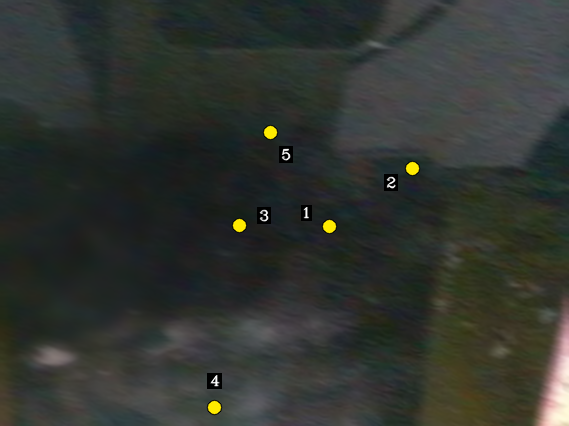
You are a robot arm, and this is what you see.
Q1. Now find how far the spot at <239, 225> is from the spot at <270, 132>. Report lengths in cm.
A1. 1.1

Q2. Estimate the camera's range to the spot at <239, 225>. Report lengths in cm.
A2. 8.0

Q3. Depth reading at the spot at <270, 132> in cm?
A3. 7.6

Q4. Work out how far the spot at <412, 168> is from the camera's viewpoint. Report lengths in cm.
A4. 7.9

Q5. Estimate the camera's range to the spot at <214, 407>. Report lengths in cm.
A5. 8.8

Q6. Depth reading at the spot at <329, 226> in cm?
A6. 8.1

